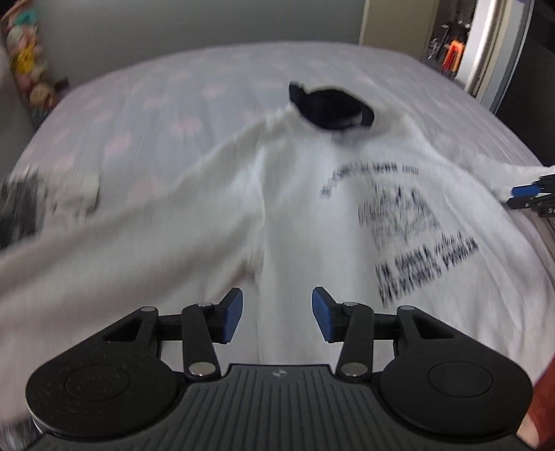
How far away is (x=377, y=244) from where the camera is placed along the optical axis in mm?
318

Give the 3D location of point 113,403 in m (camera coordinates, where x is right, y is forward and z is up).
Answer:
(-0.037, 0.041, -0.039)

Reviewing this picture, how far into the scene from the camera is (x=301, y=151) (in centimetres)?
42.4

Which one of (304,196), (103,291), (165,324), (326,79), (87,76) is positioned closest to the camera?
(165,324)

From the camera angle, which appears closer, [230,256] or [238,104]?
[230,256]

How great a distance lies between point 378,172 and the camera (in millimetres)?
401

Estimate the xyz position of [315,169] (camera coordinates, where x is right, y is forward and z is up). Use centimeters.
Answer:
(6.1, 39.9, 9.5)

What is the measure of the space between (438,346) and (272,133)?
434 mm

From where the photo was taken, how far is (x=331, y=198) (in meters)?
0.362

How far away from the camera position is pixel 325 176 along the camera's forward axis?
0.389m

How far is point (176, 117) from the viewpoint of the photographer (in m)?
0.499

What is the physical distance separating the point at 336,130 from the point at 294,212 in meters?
0.204

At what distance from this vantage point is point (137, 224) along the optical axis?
330 mm

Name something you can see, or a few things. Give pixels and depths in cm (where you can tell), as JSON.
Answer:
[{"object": "dark cloth", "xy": [329, 107], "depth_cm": 42.0}, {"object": "pale lilac sheet", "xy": [156, 104], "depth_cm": 54.9}, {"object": "white long-sleeved shirt", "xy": [294, 214], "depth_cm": 34.5}, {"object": "red sleeve", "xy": [544, 398]}]

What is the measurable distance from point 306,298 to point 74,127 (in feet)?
2.409

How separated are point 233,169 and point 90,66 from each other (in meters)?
1.829

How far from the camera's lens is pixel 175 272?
0.291 metres

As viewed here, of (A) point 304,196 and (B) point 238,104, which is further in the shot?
(B) point 238,104
